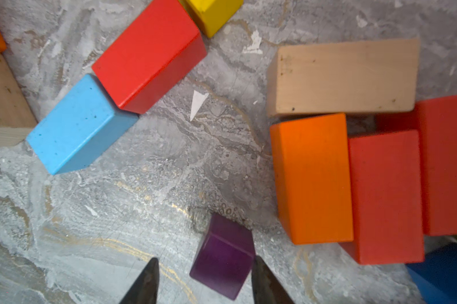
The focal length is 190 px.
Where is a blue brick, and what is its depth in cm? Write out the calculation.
Location: (81, 128)
Endpoints: (44, 164), (110, 98)
Size in pixels = √((110 − 44)² + (164 − 98)²) = 93 px
Actual size ≈ 5.9 cm
Distance from the camera = focal length × actual size / size in pixels = 190 × 5.9 / 93 = 12.1 cm
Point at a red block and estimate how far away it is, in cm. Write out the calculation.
Location: (158, 50)
Endpoints: (110, 95), (189, 17)
Size in pixels = √((189 − 110)² + (95 − 17)²) = 111 px
Actual size ≈ 5.9 cm
Distance from the camera = focal length × actual size / size in pixels = 190 × 5.9 / 111 = 10.1 cm
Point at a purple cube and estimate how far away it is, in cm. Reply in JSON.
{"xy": [221, 268], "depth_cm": 10.6}
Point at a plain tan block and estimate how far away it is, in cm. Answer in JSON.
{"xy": [351, 78], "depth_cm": 8.9}
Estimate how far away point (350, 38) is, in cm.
11.3
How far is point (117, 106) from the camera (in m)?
0.117
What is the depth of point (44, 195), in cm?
15.5
